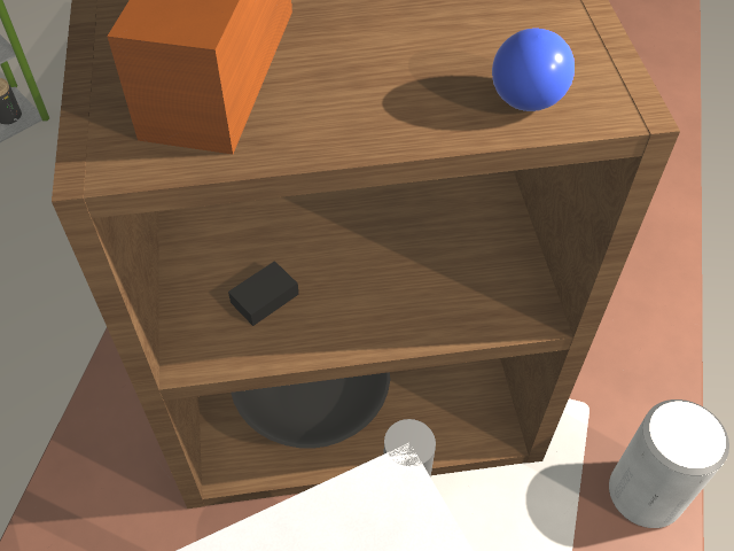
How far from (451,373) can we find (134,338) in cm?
37.9

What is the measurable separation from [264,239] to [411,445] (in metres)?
0.372

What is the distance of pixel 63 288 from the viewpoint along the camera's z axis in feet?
6.242

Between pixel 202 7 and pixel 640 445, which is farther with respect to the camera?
pixel 640 445

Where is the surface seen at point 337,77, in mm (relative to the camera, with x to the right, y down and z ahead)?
(-17, -113, 475)

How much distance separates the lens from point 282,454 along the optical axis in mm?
765

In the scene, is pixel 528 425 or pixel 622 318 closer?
pixel 528 425

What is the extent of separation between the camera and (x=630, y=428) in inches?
31.63

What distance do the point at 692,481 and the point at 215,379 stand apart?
14.93 inches

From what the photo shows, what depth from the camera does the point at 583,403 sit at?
0.818 metres

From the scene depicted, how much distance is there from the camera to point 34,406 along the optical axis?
1.719m

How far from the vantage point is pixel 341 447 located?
0.770 m

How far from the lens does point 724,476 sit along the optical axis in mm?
1644

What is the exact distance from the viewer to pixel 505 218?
0.675m

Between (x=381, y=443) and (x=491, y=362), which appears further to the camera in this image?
(x=491, y=362)

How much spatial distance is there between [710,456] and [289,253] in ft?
1.192

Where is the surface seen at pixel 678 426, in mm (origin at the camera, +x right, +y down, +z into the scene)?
(247, 120, 671)

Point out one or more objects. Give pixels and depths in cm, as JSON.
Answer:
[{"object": "can", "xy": [668, 463], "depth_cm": 65.4}, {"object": "block", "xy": [195, 67], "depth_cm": 39.4}, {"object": "ball", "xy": [533, 69], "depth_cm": 42.5}]
